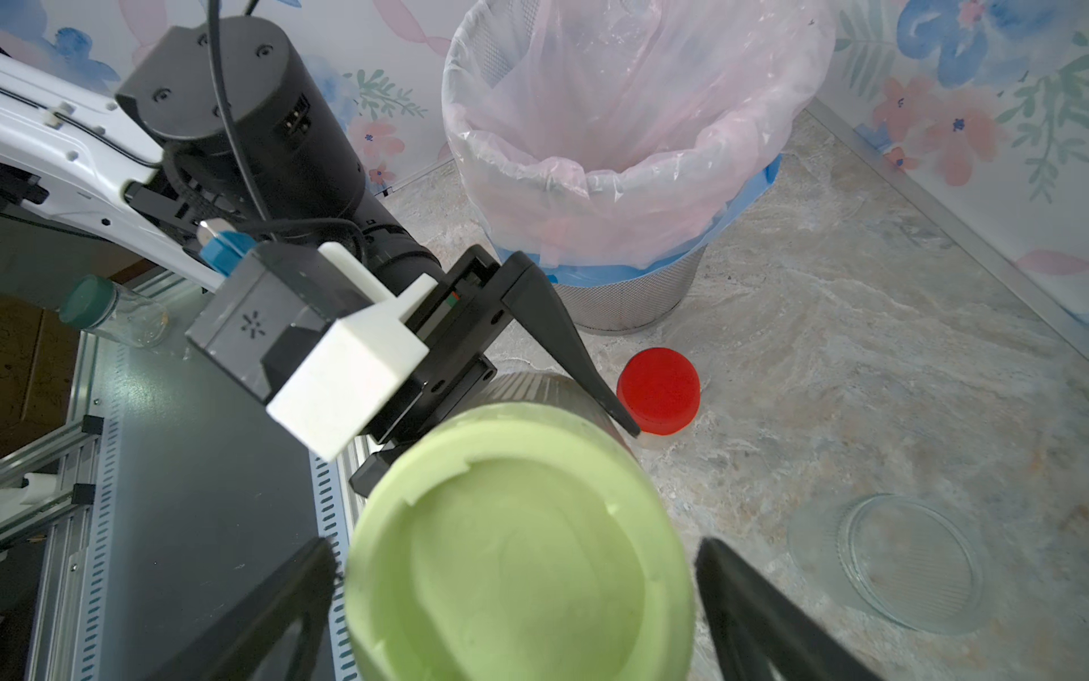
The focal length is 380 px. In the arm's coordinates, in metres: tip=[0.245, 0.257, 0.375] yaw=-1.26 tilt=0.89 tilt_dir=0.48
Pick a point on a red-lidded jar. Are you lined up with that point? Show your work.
Red-lidded jar: at (658, 399)
Where the gripper would land if lowered vertically: (523, 558)
Gap right in the image ~ 0.073 m
Gap up in the image ~ 0.099 m
Image right, in the arm's axes = (cos(yaw), sin(yaw)) = (cos(-1.26), sin(-1.26)) = (0.306, -0.952)
Image up, in the arm's axes = (-sin(yaw), cos(yaw)) = (0.952, 0.306)
Move = gap right * image right + gap up * image up = 0.073 * (0.306, -0.952) + 0.099 * (0.952, 0.306) = (0.117, -0.039) m
Target = tip + move = (0.245, 0.257) + (0.117, -0.039) = (0.362, 0.218) m
Length of the move = sqrt(0.117**2 + (-0.039)**2) = 0.123 m
Lined up (within 0.02 m)? 0.123 >= 0.02, so no
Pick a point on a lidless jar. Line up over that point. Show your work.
Lidless jar: at (907, 559)
Where the gripper would land if lowered vertically: (523, 558)
Gap right in the image ~ 0.220 m
Gap up in the image ~ -0.012 m
Image right, in the arm's axes = (cos(yaw), sin(yaw)) = (cos(-1.26), sin(-1.26)) = (0.306, -0.952)
Image up, in the arm's axes = (-sin(yaw), cos(yaw)) = (0.952, 0.306)
Move = gap right * image right + gap up * image up = 0.220 * (0.306, -0.952) + (-0.012) * (0.952, 0.306) = (0.056, -0.213) m
Target = tip + move = (0.245, 0.257) + (0.056, -0.213) = (0.301, 0.044) m
Length of the move = sqrt(0.056**2 + (-0.213)**2) = 0.220 m
Lined up before moving (within 0.02 m)? 0.220 >= 0.02, so no
